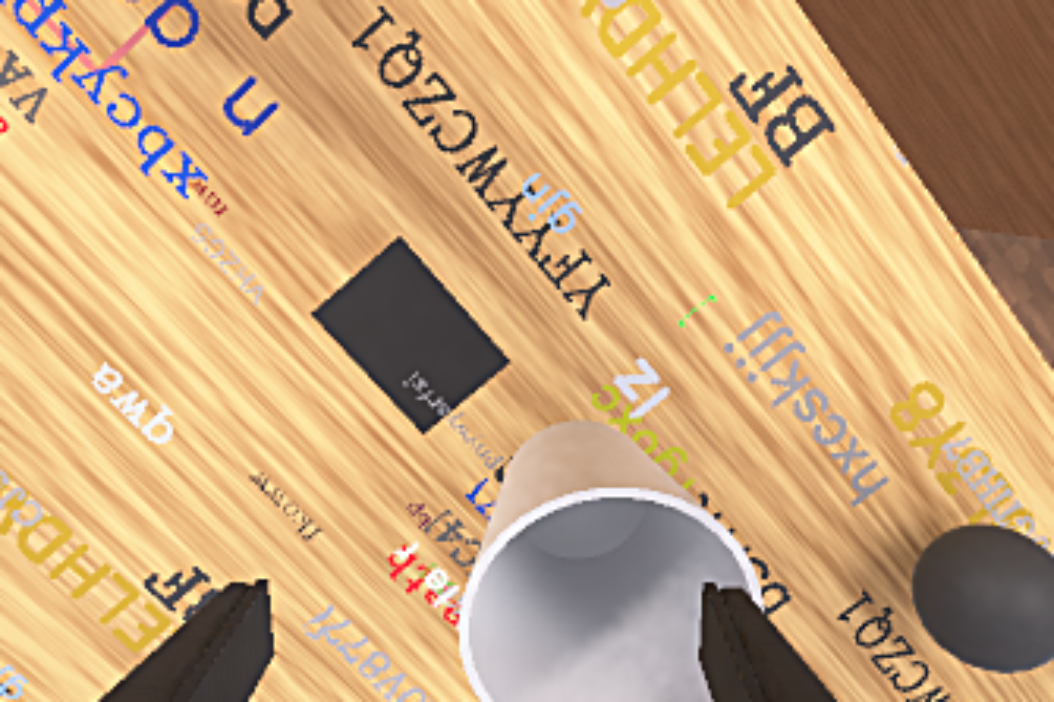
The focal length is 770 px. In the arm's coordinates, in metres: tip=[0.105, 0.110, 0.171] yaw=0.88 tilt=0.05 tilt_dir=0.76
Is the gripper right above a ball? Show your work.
Ball: at (995, 599)
Where the gripper would land: (493, 353)
Gap right in the image ≈ 0.185 m
Gap up in the image ≈ -0.083 m
Image right, in the arm's axes = (cos(yaw), sin(yaw)) = (cos(0.88), sin(0.88)) = (0.637, 0.771)
Image up, in the arm's axes = (-sin(yaw), cos(yaw)) = (-0.771, 0.637)
Move = gap right × image right + gap up × image up = 0.185 × (0.637, 0.771) + (-0.083) × (-0.771, 0.637) = (0.182, 0.090) m
Target = tip + move = (0.105, 0.110) + (0.182, 0.090) = (0.287, 0.200) m
Distance to move = √(0.182² + 0.090²) = 0.203 m
Lined up (within 0.02 m)? 0.203 ≥ 0.02, so no
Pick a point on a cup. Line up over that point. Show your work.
Cup: at (596, 599)
Where the gripper would land: (493, 353)
Gap right in the image ≈ 0.039 m
Gap up in the image ≈ -0.092 m
Image right, in the arm's axes = (cos(yaw), sin(yaw)) = (cos(0.88), sin(0.88)) = (0.637, 0.771)
Image up, in the arm's axes = (-sin(yaw), cos(yaw)) = (-0.771, 0.637)
Move = gap right × image right + gap up × image up = 0.039 × (0.637, 0.771) + (-0.092) × (-0.771, 0.637) = (0.096, -0.029) m
Target = tip + move = (0.105, 0.110) + (0.096, -0.029) = (0.201, 0.081) m
Distance to move = √(0.096² + (-0.029)²) = 0.100 m
Lined up before moving (within 0.02 m)? 0.100 ≥ 0.02, so no
